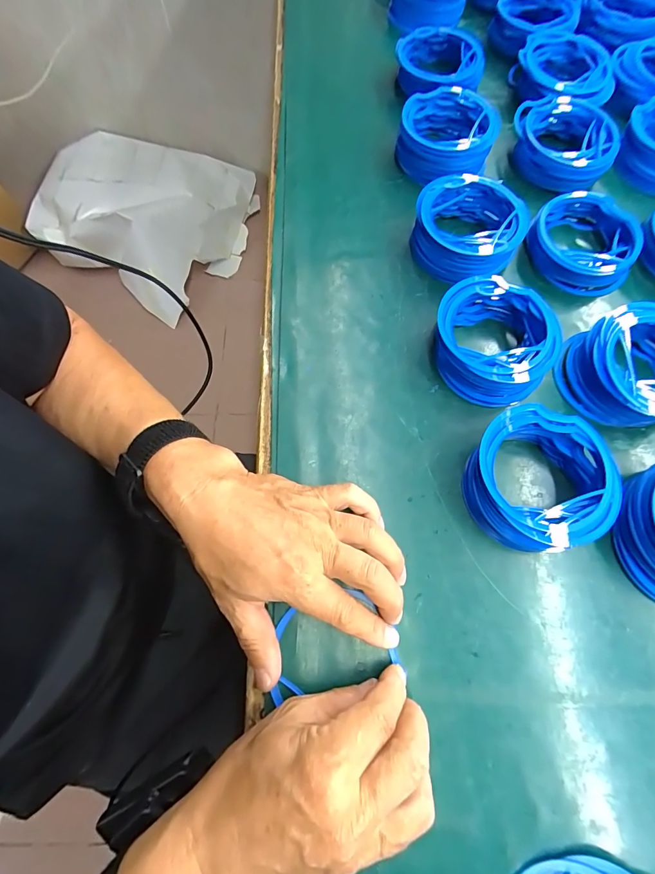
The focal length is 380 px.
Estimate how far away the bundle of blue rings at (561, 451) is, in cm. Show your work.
Endpoints: (462, 479), (621, 480)
Real span ≈ 12.1 cm
Apparent span = √((621 − 462)² + (480 − 479)²) = 159 px
Distance from the camera = focal length × real span / apparent span = 380 × 12.1 / 159 = 28.9 cm
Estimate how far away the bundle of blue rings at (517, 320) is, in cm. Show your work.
Endpoints: (497, 275), (497, 407)
Real span ≈ 11.3 cm
Apparent span = 407 − 275 = 132 px
Distance from the camera = focal length × real span / apparent span = 380 × 11.3 / 132 = 32.5 cm
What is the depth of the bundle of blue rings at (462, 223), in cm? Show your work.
Endpoints: (413, 228), (528, 228)
Real span ≈ 11.0 cm
Apparent span = 528 − 413 = 115 px
Distance from the camera = focal length × real span / apparent span = 380 × 11.0 / 115 = 36.3 cm
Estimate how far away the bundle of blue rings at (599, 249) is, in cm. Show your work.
Endpoints: (524, 242), (643, 242)
Real span ≈ 11.8 cm
Apparent span = 643 − 524 = 119 px
Distance from the camera = focal length × real span / apparent span = 380 × 11.8 / 119 = 37.7 cm
